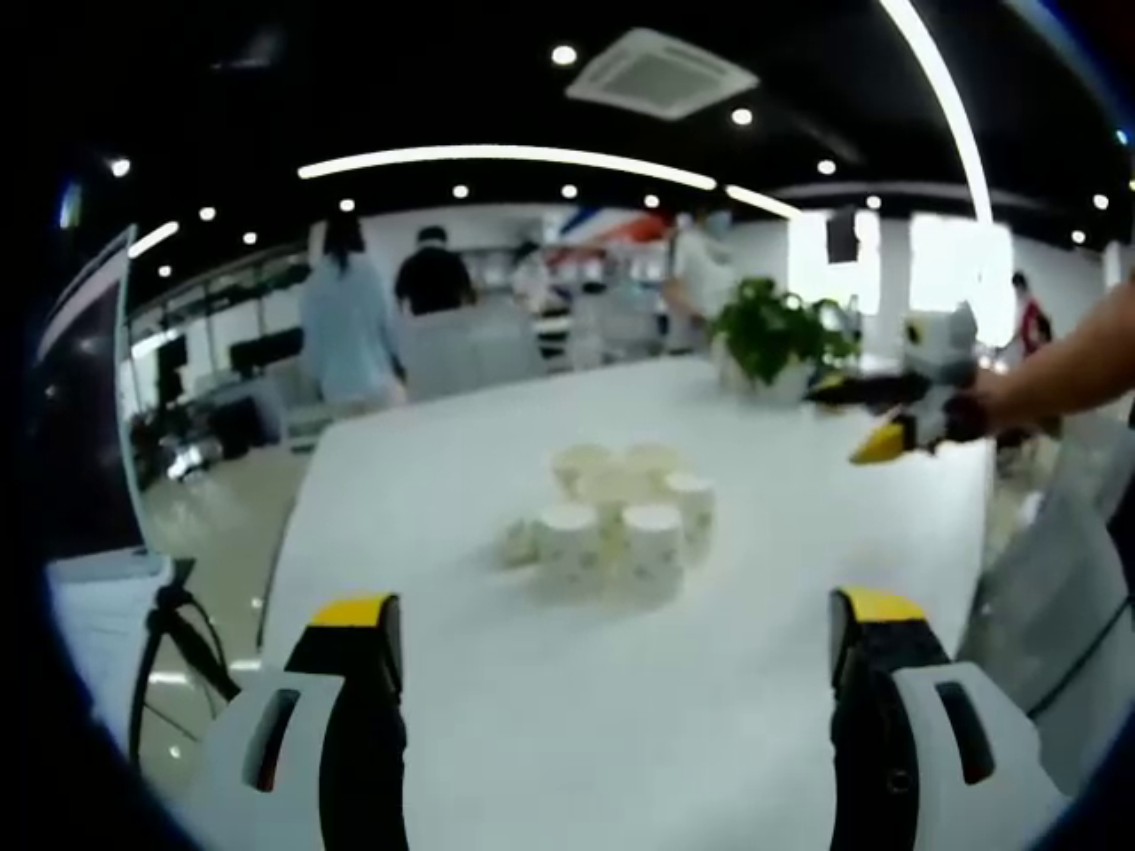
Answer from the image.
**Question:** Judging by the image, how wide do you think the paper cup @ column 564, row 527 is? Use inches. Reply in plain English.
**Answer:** About 2.1 inches.

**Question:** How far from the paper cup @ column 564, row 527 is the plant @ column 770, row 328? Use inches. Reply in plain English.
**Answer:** 26.4 inches or so.

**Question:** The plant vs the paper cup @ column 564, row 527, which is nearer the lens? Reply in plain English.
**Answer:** Pretty sure it's the paper cup.

